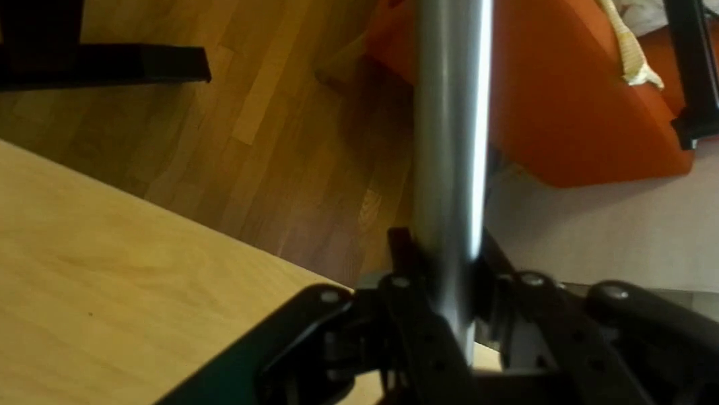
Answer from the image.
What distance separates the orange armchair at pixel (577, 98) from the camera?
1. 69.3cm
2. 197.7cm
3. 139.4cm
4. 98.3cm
4
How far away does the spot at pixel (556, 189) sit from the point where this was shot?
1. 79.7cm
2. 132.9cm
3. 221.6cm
2
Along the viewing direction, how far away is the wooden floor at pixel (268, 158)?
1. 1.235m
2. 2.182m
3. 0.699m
1
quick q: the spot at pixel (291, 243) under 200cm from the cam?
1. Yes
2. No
1
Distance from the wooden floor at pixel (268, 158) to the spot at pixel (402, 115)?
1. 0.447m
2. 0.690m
1
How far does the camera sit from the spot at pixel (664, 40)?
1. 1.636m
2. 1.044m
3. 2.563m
2
